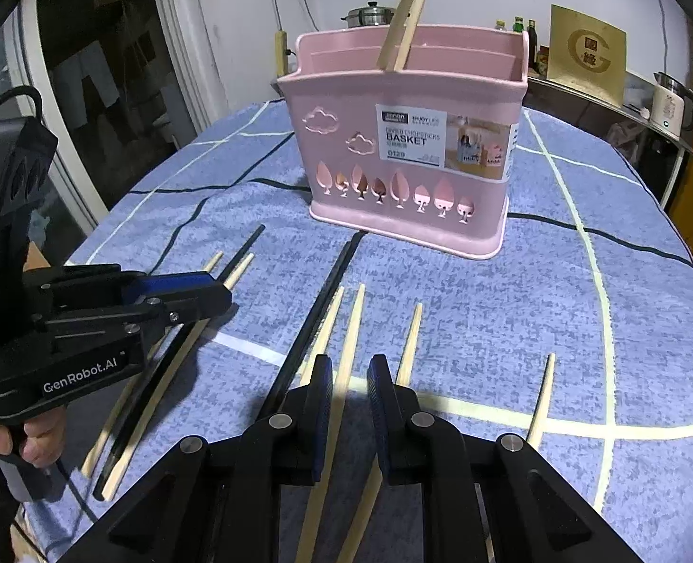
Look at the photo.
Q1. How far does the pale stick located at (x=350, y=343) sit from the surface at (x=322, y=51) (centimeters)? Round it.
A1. The real-world distance between the surface at (x=322, y=51) and the pale stick located at (x=350, y=343) is approximately 20 cm.

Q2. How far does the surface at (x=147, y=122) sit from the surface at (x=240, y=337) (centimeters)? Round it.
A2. The real-world distance between the surface at (x=240, y=337) and the surface at (x=147, y=122) is approximately 355 cm.

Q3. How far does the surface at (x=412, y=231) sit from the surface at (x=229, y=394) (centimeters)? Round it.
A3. The real-world distance between the surface at (x=229, y=394) and the surface at (x=412, y=231) is approximately 15 cm.

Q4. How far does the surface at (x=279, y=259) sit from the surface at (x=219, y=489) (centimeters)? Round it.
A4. The real-world distance between the surface at (x=219, y=489) and the surface at (x=279, y=259) is approximately 15 cm.

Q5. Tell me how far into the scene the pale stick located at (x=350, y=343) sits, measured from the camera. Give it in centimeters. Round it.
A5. The distance from the camera to the pale stick located at (x=350, y=343) is 14 cm.

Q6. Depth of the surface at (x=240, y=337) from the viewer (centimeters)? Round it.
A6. Measured from the camera, the surface at (x=240, y=337) is 16 cm away.

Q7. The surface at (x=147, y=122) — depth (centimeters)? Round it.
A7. From the viewpoint of this photo, the surface at (x=147, y=122) is 232 cm away.

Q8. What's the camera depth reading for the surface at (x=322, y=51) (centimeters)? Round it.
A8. The distance between the lens and the surface at (x=322, y=51) is 16 cm.

